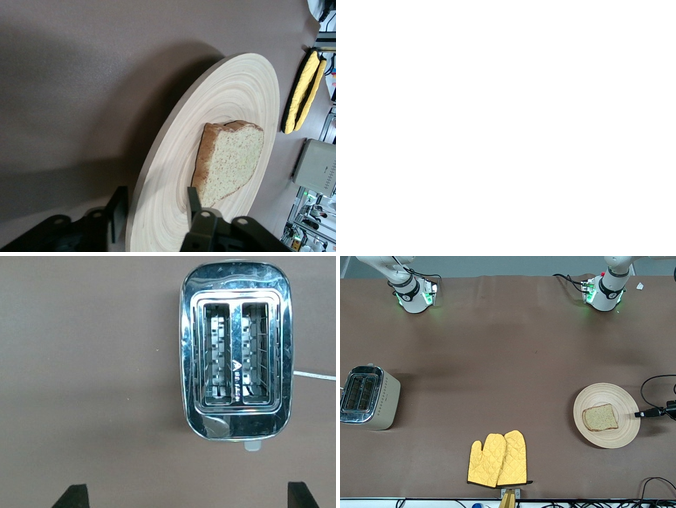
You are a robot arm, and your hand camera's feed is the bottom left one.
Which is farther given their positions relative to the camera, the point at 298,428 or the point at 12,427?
the point at 12,427

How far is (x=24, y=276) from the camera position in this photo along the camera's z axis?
2.168ft

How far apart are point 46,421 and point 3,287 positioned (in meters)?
0.267

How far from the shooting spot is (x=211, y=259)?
610mm

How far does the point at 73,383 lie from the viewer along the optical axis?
68.0 centimetres

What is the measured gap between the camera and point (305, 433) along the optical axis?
0.635 meters

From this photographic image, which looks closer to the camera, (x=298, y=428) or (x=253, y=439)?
(x=253, y=439)

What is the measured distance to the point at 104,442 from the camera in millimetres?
690

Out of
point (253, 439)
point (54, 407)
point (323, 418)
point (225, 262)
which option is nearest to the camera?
point (225, 262)

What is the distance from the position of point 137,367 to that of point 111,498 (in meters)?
0.271

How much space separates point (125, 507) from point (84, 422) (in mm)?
191

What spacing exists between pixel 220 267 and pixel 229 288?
0.106 feet

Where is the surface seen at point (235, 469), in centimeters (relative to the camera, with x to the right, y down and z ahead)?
(13.5, 17.2, 66.5)

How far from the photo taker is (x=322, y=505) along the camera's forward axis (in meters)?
0.653

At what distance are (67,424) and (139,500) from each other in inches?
8.22

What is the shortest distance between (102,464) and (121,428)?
84 mm

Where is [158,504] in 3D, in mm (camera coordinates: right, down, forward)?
(-17, 247, 697)

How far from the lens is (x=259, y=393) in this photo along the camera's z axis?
0.481 metres

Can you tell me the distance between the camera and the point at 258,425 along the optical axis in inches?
18.39

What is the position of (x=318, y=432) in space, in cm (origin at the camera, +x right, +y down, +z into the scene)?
(29.4, 9.9, 63.1)

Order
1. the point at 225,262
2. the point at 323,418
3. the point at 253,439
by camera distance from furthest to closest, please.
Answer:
the point at 323,418 > the point at 253,439 > the point at 225,262

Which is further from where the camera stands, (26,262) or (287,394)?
(26,262)

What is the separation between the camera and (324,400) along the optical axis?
0.621 metres
